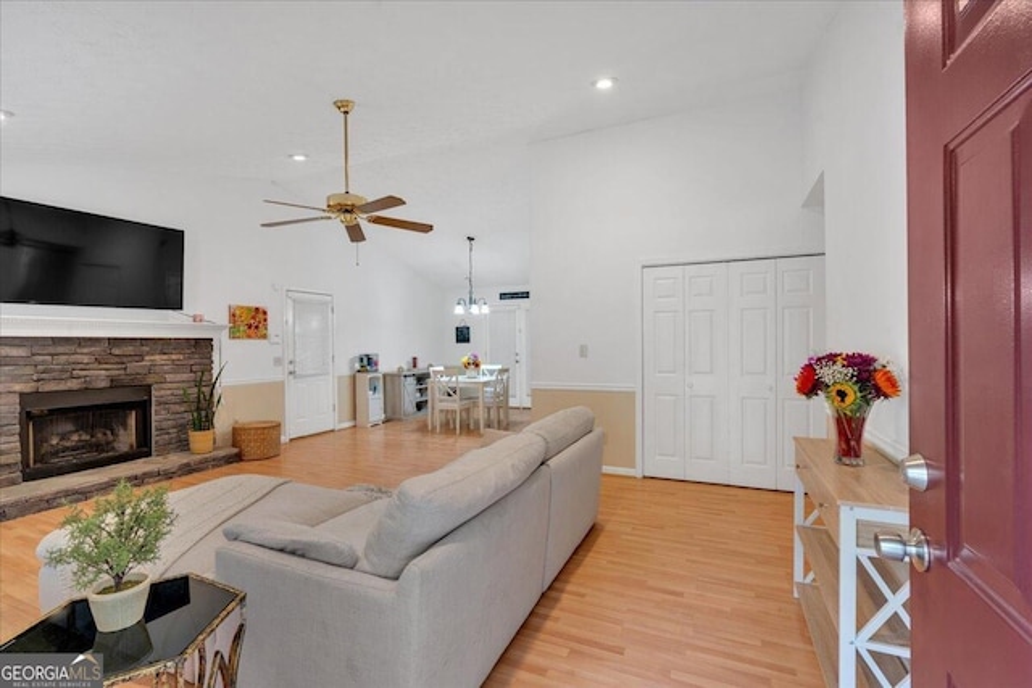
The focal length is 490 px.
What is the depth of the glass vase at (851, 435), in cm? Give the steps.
Edges: (850, 413), (846, 465)
True span ≈ 20.0 cm
Apparent span = √((850 − 846)² + (465 − 413)²) = 52 px
Distance from the camera = focal length × true span ÷ apparent span = 490 × 20.0 ÷ 52 = 188.5 cm
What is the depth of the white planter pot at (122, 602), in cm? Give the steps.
Edges: (87, 600), (151, 581)
True span ≈ 16.3 cm
Apparent span = √((151 − 87)² + (600 − 581)²) = 67 px
Distance from the camera = focal length × true span ÷ apparent span = 490 × 16.3 ÷ 67 = 119.2 cm
